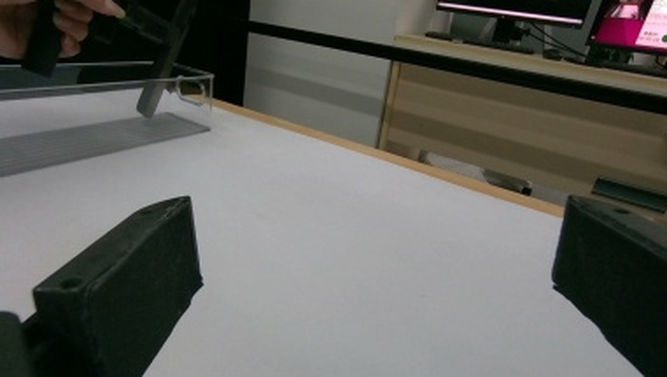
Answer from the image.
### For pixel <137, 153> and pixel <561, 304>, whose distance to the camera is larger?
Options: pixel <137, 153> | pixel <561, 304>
pixel <137, 153>

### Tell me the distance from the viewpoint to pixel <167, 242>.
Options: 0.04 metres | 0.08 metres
0.08 metres

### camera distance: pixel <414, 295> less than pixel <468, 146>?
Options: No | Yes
Yes

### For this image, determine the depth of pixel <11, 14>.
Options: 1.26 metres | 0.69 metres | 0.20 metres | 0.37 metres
0.37 metres

